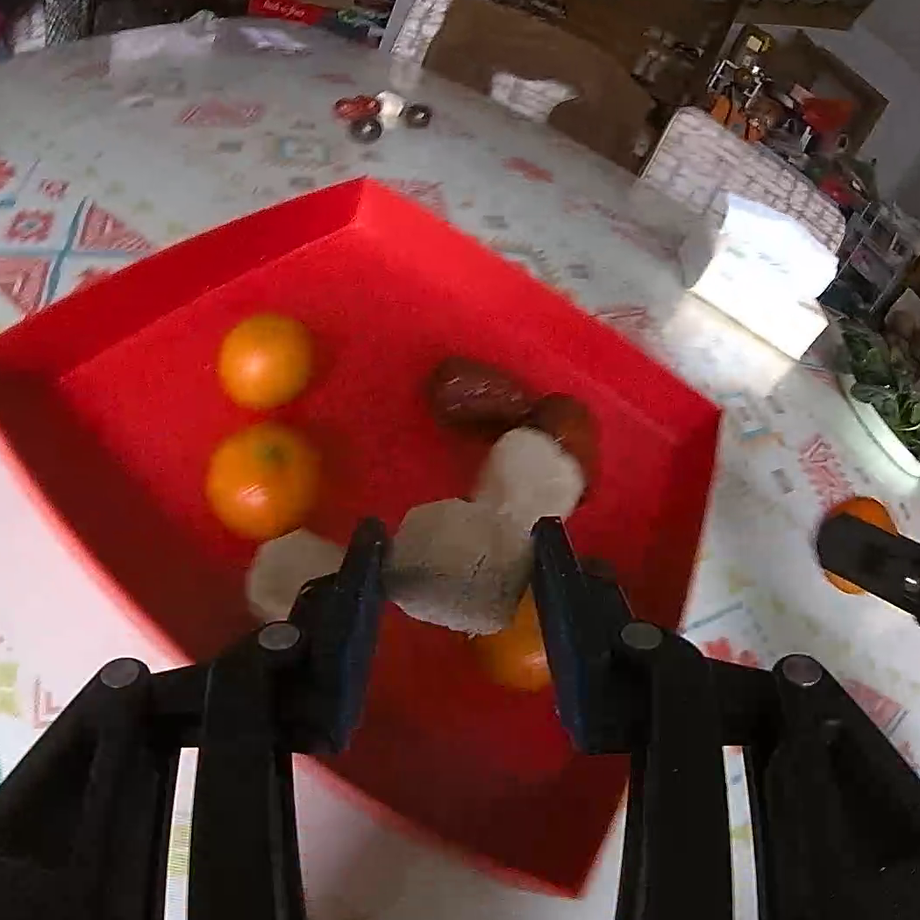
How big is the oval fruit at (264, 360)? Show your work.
Actual span ~ 3.4 cm
Endpoints: (264, 313), (264, 410)
Apparent span = 410 - 313 = 97 px
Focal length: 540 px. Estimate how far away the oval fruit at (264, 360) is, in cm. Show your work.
Distance from the camera = focal length * actual span / apparent span = 540 * 3.4 / 97 = 18.9 cm
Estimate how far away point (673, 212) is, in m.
0.607
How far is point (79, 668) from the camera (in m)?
0.108
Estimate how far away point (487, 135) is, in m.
0.535
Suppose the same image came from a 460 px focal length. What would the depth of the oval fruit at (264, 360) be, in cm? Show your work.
Distance from the camera = focal length * actual span / apparent span = 460 * 3.4 / 97 = 16.1 cm
